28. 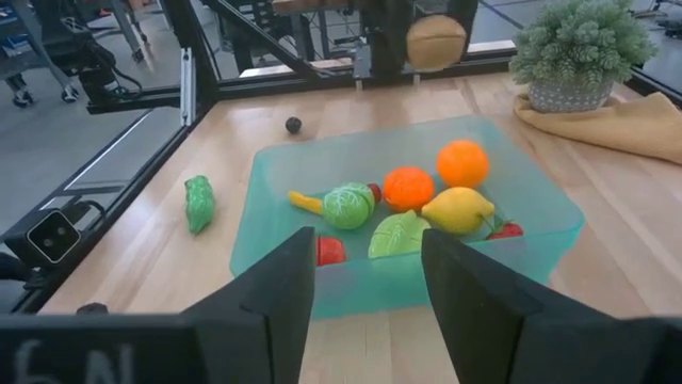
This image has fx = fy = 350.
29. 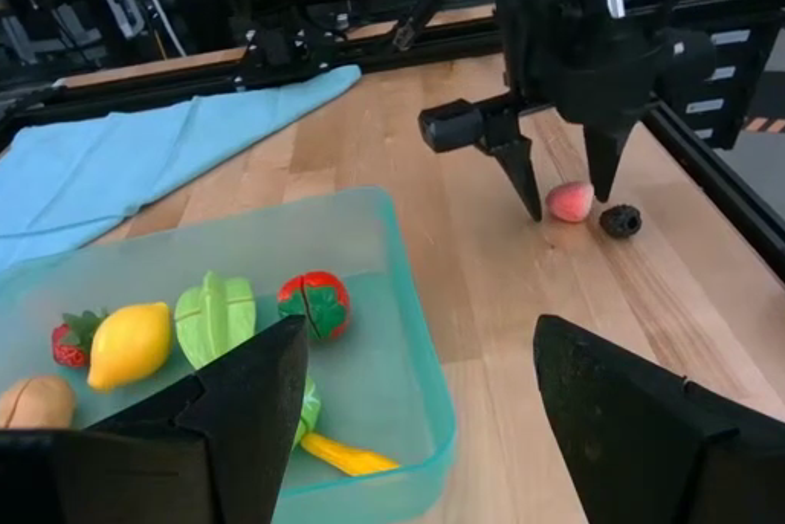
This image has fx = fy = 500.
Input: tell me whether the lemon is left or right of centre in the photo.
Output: left
